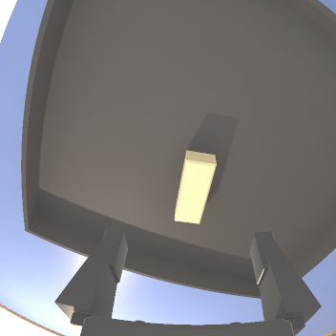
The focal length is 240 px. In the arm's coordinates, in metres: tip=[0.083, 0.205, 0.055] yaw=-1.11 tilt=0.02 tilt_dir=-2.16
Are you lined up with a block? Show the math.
Block: pixel (195, 186)
Where the gripper would land: (189, 187)
Error right in the image ≈ 0.005 m
Error up in the image ≈ 0.001 m
Image right, in the arm's axes = (cos(yaw), sin(yaw)) = (cos(-1.11), sin(-1.11)) = (0.445, -0.896)
Image up, in the arm's axes = (-sin(yaw), cos(yaw)) = (0.896, 0.445)
Move = error right · image right + error up · image up = 0.005 · (0.445, -0.896) + 0.001 · (0.896, 0.445) = (0.003, -0.004) m
New position = tip + move = (0.083, 0.205) + (0.003, -0.004) = (0.086, 0.201) m
Distance to move = √(0.003² + (-0.004)²) = 0.005 m
Lined up (within 0.02 m)? 0.005 < 0.02, so yes
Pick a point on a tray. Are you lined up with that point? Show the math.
Tray: pixel (222, 97)
Where the gripper would land: (189, 187)
Error right in the image ≈ 0.023 m
Error up in the image ≈ 0.066 m
Image right, in the arm's axes = (cos(yaw), sin(yaw)) = (cos(-1.11), sin(-1.11)) = (0.445, -0.896)
Image up, in the arm's axes = (-sin(yaw), cos(yaw)) = (0.896, 0.445)
Move = error right · image right + error up · image up = 0.023 · (0.445, -0.896) + 0.066 · (0.896, 0.445) = (0.069, 0.009) m
New position = tip + move = (0.083, 0.205) + (0.069, 0.009) = (0.152, 0.214) m
Distance to move = √(0.069² + 0.009²) = 0.070 m
Lined up (within 0.02 m)? 0.070 ≥ 0.02, so no
